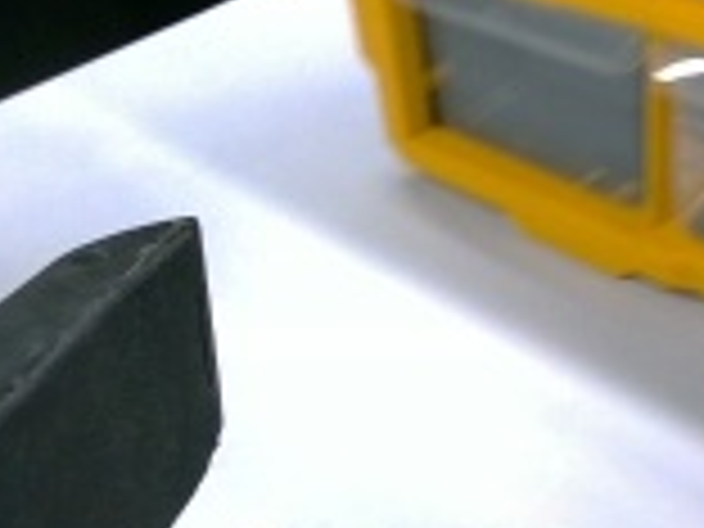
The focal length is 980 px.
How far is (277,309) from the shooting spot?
0.395 meters

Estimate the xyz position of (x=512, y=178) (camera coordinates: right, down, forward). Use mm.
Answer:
(65, -34, 391)

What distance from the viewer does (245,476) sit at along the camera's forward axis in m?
0.335

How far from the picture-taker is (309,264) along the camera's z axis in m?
0.413

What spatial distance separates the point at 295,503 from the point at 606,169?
0.530 ft

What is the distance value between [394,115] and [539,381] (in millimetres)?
143

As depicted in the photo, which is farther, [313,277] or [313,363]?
[313,277]

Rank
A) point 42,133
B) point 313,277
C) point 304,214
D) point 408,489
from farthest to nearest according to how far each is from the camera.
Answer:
1. point 42,133
2. point 304,214
3. point 313,277
4. point 408,489

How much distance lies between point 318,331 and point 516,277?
0.078 meters

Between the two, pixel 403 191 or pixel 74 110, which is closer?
pixel 403 191

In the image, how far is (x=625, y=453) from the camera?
0.308 metres

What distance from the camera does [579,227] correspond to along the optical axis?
1.210 feet

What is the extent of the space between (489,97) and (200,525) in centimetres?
19.1

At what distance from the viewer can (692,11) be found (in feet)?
0.927

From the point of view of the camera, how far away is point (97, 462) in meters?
0.081

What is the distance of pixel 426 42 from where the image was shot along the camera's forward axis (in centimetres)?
40.4

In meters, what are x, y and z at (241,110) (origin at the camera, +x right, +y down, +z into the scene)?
(-0.053, -0.079, 0.519)

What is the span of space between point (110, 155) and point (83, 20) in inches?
42.00

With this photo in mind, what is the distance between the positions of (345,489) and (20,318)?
251 millimetres

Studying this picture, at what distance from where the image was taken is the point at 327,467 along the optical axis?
0.331m

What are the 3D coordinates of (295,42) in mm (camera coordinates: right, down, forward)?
(-30, -125, 567)

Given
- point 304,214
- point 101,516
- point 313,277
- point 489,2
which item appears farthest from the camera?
point 304,214
